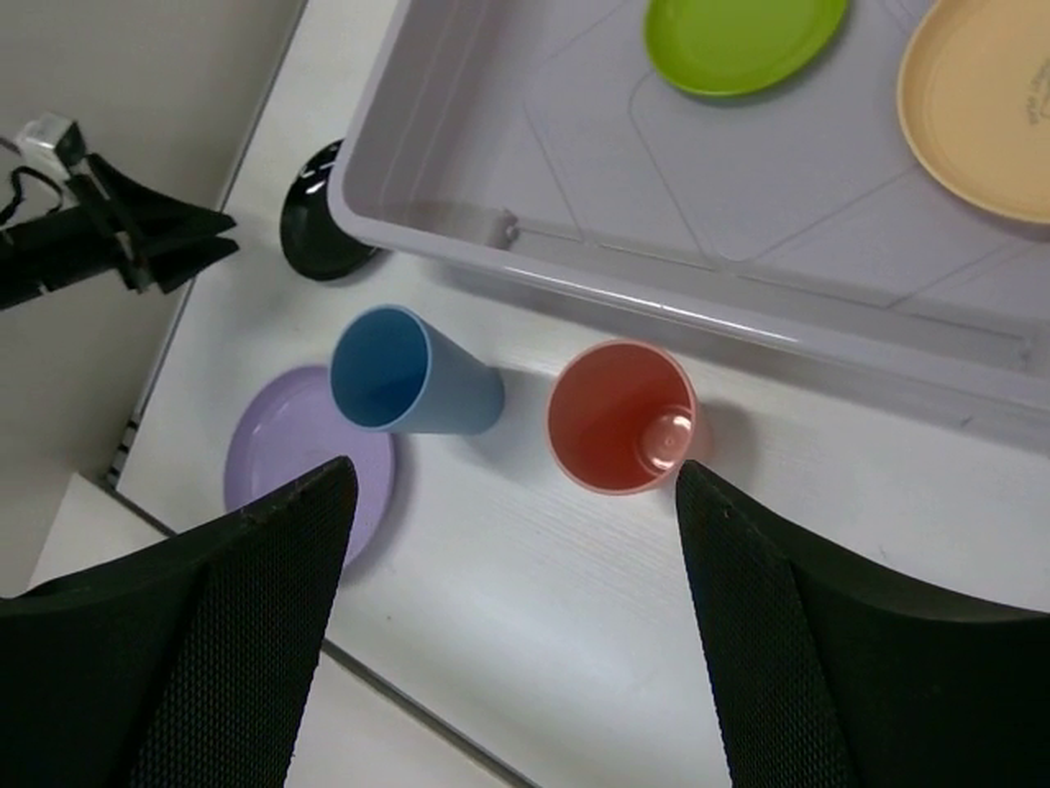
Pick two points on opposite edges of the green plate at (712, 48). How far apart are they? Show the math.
Physical size ≈ 13.3 cm
Opposite edges: (648, 48), (822, 48)
Size in pixels = 822 - 648 = 174 px
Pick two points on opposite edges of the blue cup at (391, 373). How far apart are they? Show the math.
Physical size ≈ 12.3 cm
Opposite edges: (342, 339), (474, 432)
Size in pixels = √((474 - 342)² + (432 - 339)²) = 161 px
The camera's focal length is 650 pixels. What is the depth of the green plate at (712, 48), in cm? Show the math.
Distance from the camera = focal length · physical size / size in pixels = 650 · 13.3 / 174 = 49.7 cm
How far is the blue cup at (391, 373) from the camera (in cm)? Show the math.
Distance from the camera = focal length · physical size / size in pixels = 650 · 12.3 / 161 = 49.7 cm
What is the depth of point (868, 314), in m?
0.42
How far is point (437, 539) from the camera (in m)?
0.54
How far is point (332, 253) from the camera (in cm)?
63.6
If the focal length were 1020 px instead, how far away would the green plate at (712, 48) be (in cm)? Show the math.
Distance from the camera = focal length · physical size / size in pixels = 1020 · 13.3 / 174 = 78.0 cm
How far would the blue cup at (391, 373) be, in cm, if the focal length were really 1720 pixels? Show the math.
Distance from the camera = focal length · physical size / size in pixels = 1720 · 12.3 / 161 = 131.4 cm
